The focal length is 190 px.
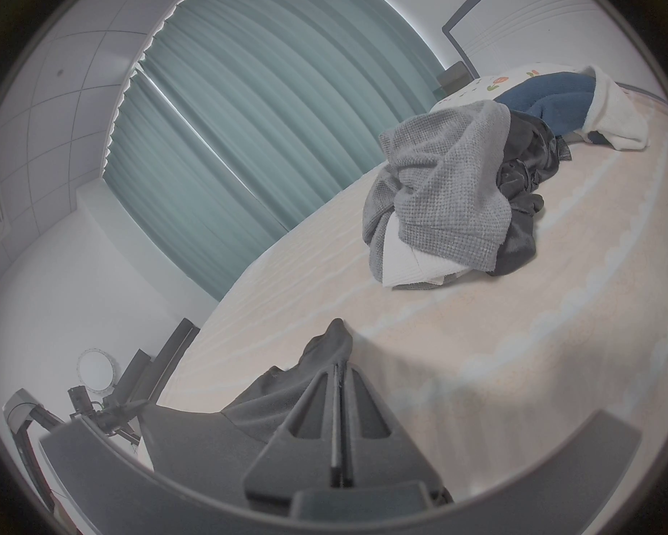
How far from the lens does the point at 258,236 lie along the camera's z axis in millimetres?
1590

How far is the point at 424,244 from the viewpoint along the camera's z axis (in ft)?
0.458

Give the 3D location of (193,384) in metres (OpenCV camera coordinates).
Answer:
(-0.427, 0.350, 0.424)

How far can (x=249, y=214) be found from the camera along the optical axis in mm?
1480

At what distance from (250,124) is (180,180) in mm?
889

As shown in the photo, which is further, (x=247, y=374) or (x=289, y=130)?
(x=289, y=130)

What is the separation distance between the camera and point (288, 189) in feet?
4.354

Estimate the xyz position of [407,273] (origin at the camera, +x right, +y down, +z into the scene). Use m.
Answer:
(0.068, 0.006, 0.167)

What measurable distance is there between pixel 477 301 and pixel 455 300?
0.066 ft

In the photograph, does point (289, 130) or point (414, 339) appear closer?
point (414, 339)

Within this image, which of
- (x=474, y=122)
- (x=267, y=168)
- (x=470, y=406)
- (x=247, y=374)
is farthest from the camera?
(x=267, y=168)

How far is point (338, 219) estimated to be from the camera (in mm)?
600

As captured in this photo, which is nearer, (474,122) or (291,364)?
(474,122)

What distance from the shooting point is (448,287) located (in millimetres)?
158

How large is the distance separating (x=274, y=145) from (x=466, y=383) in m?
1.492

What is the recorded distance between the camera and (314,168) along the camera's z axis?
1223 millimetres

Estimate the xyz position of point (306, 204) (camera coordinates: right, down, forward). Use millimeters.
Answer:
(-209, -479, 1381)

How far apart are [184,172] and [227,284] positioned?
4.242 feet

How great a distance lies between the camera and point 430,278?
0.150 meters

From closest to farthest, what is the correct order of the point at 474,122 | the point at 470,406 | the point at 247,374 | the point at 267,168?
the point at 470,406 → the point at 474,122 → the point at 247,374 → the point at 267,168

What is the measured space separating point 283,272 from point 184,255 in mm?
2052

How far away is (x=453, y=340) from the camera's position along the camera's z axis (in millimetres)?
121

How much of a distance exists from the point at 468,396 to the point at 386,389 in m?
0.062
